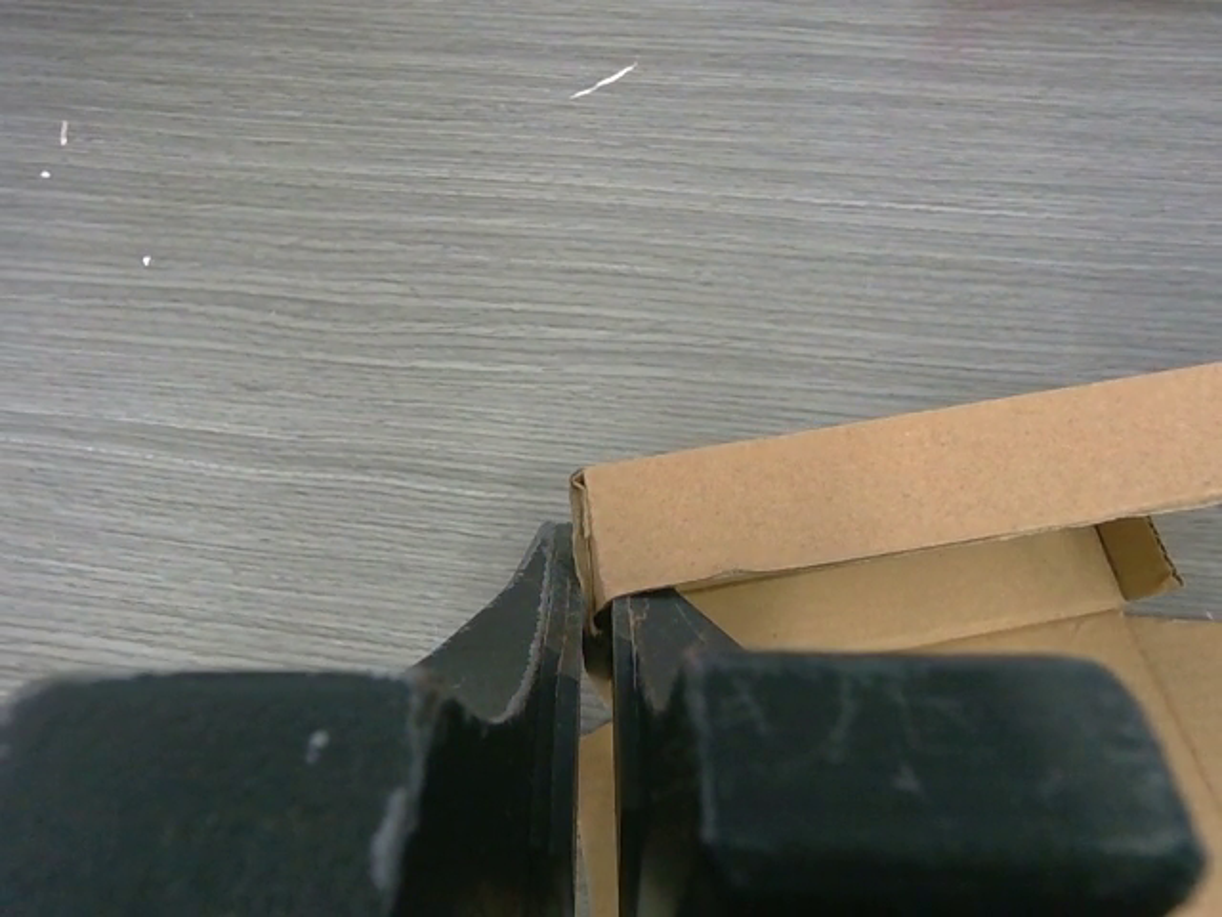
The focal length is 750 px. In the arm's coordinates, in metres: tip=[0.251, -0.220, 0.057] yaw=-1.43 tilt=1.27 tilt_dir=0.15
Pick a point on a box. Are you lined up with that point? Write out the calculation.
Box: at (986, 526)
Spot straight below the gripper: (595, 554)
Offset right in the image ≈ 0.057 m
Offset up in the image ≈ -0.008 m (as if seen from straight overhead; perspective puts the point's pixel above the landing spot)
Image right, in the arm's axes = (cos(yaw), sin(yaw)) = (cos(-1.43), sin(-1.43)) = (0.140, -0.990)
Image up, in the arm's axes = (-sin(yaw), cos(yaw)) = (0.990, 0.140)
Move = offset right * image right + offset up * image up = 0.057 * (0.140, -0.990) + (-0.008) * (0.990, 0.140) = (0.000, -0.058) m
Goal = tip + move = (0.251, -0.220) + (0.000, -0.058) = (0.251, -0.278) m
Distance to move = sqrt(0.000^2 + (-0.058)^2) = 0.058 m
Lined up (within 0.02 m)? 0.058 >= 0.02, so no
